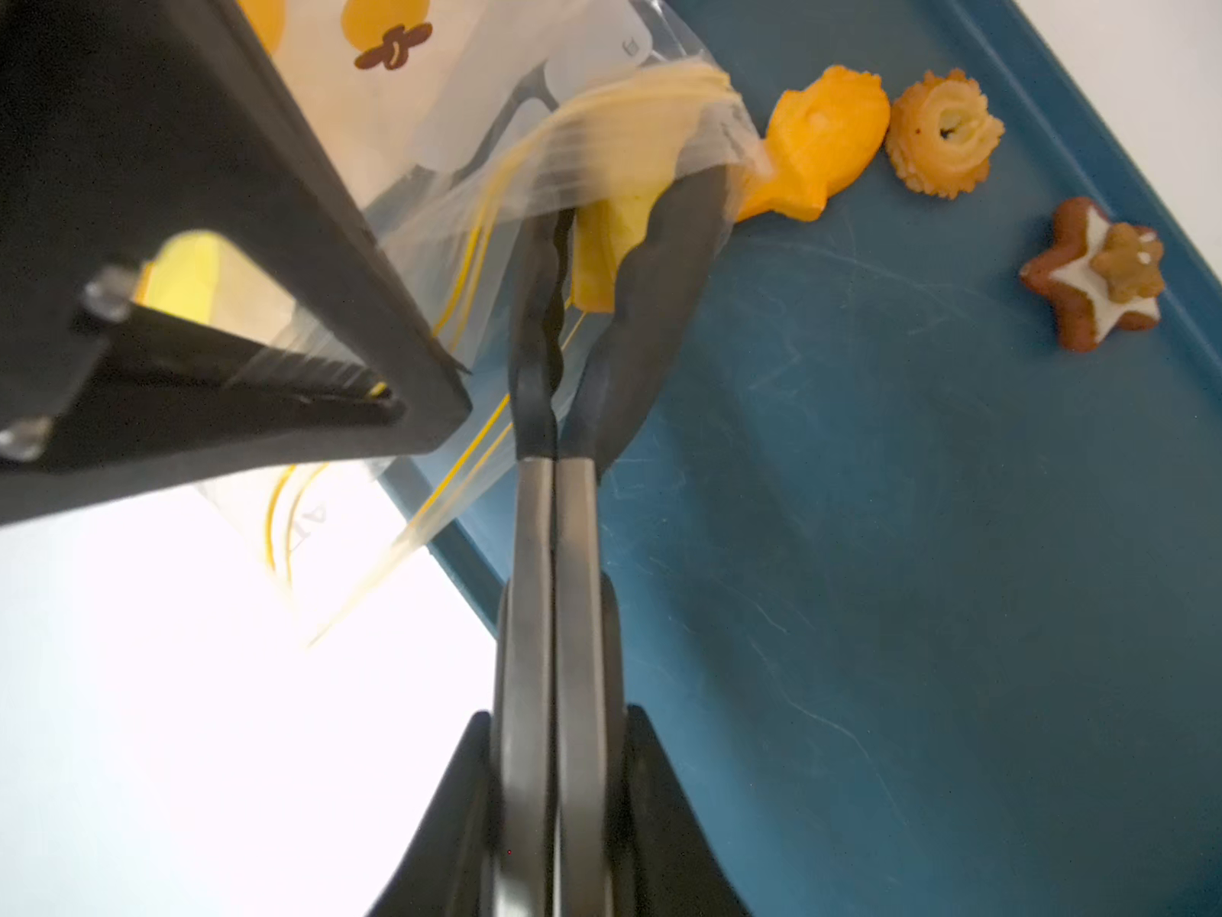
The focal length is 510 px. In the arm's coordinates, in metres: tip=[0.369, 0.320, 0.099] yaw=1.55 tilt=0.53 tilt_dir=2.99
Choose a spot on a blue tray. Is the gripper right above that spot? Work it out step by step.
Blue tray: pixel (936, 526)
Spot straight below the gripper: (550, 743)
Error right in the image ≈ 0.144 m
Error up in the image ≈ 0.031 m
Image right, in the arm's axes = (cos(yaw), sin(yaw)) = (cos(1.55), sin(1.55)) = (0.021, 1.000)
Image up, in the arm's axes = (-sin(yaw), cos(yaw)) = (-1.000, 0.021)
Move = error right × image right + error up × image up = 0.144 × (0.021, 1.000) + 0.031 × (-1.000, 0.021) = (-0.028, 0.145) m
New position = tip + move = (0.369, 0.320) + (-0.028, 0.145) = (0.341, 0.465) m
Distance to move = √((-0.028)² + 0.145²) = 0.148 m
Lined up (within 0.02 m)? 0.148 ≥ 0.02, so no
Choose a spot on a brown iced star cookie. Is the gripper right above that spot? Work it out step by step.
Brown iced star cookie: pixel (1094, 269)
Spot straight below the gripper: (550, 743)
Error right in the image ≈ 0.195 m
Error up in the image ≈ 0.115 m
Image right, in the arm's axes = (cos(yaw), sin(yaw)) = (cos(1.55), sin(1.55)) = (0.021, 1.000)
Image up, in the arm's axes = (-sin(yaw), cos(yaw)) = (-1.000, 0.021)
Move = error right × image right + error up × image up = 0.195 × (0.021, 1.000) + 0.115 × (-1.000, 0.021) = (-0.111, 0.197) m
New position = tip + move = (0.369, 0.320) + (-0.111, 0.197) = (0.258, 0.517) m
Distance to move = √((-0.111)² + 0.197²) = 0.226 m
Lined up (within 0.02 m)? 0.226 ≥ 0.02, so no
